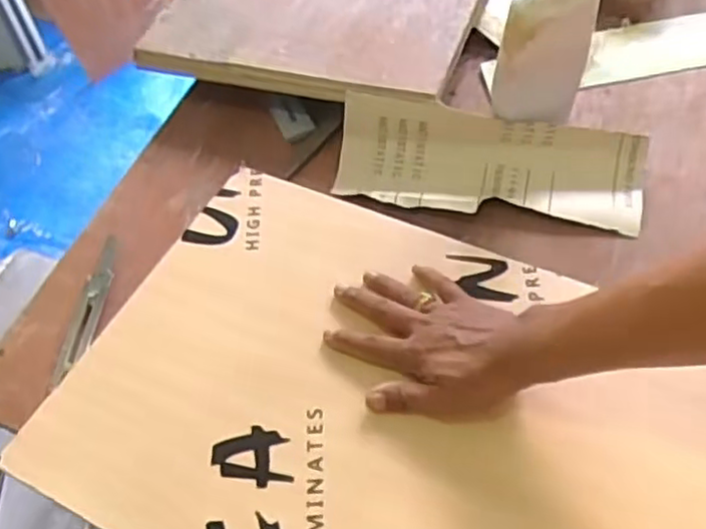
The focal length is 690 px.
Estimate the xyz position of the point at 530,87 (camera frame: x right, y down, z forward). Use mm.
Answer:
(171, -171, 672)

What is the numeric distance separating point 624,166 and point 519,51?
0.17 metres

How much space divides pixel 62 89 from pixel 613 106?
1.74m

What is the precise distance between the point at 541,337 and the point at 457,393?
84mm

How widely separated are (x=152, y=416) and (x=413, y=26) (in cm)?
49.5

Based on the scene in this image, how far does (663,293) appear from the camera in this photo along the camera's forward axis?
41.8 centimetres

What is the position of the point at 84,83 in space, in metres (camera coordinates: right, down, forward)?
(-0.783, -0.528, 2.024)

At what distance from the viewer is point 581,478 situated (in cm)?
52.2

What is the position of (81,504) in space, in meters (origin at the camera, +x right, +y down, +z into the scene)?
(-0.205, 0.182, 0.524)

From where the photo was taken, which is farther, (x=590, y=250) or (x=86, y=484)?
(x=590, y=250)

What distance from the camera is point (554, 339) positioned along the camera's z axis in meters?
0.48

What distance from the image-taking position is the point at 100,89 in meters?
2.00

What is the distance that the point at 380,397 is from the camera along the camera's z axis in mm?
548

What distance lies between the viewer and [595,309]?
45.4 cm

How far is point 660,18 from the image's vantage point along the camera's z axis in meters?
0.82

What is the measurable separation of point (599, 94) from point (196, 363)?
524 mm

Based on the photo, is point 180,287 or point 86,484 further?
point 180,287

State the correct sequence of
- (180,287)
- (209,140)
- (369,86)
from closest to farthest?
(180,287) < (369,86) < (209,140)

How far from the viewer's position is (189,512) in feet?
1.70

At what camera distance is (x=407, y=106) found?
28.20 inches

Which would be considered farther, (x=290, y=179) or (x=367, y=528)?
(x=290, y=179)

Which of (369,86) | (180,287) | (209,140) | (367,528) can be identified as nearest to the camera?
(367,528)

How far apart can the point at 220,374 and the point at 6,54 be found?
6.445ft
